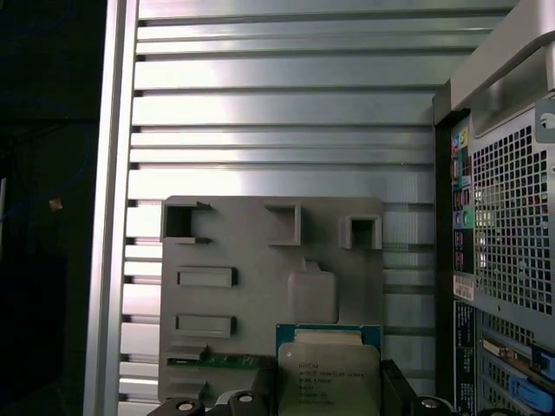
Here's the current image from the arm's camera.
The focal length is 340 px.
What is the depth value of the spot at (366, 230)?
31.7 cm
Please report the distance between the lens and the spot at (25, 96).
123.4 cm
I'd like to know the distance between the spot at (25, 96) and the spot at (366, 230).
142.6 cm
I want the depth gap: how far behind the spot at (279, 242) is the spot at (180, 166)?
5.5 cm
How much more distant than the spot at (264, 301) is the spot at (22, 42)?
92.5 cm
Find the depth of the spot at (465, 210).
28.7 cm
Find the real distance, not the image one, between the spot at (465, 210) and the spot at (22, 42).
159.6 cm
